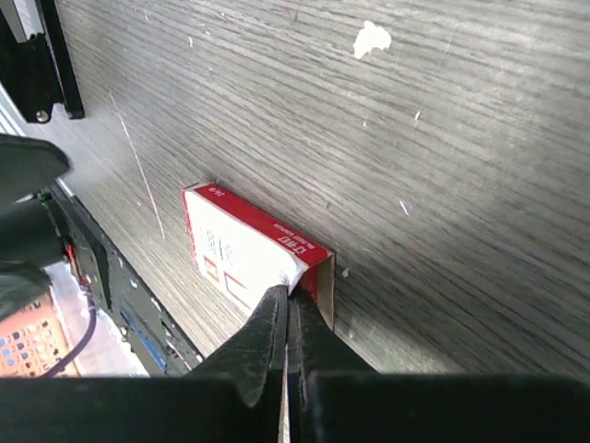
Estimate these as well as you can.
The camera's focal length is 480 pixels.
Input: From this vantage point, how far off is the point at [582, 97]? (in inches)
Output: 2.9 inches
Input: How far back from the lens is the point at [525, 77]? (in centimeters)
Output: 8.0 centimeters
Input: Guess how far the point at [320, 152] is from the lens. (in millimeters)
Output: 129 millimeters
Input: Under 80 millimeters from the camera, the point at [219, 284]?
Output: no
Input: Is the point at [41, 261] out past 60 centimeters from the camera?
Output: no
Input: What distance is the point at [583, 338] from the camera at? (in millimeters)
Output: 86 millimeters
